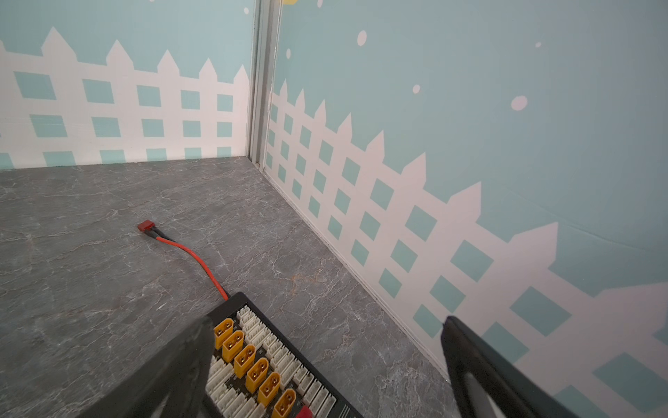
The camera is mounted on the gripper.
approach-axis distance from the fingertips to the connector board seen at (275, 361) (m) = 0.049
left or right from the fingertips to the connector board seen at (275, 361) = left
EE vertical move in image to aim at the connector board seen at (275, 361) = down
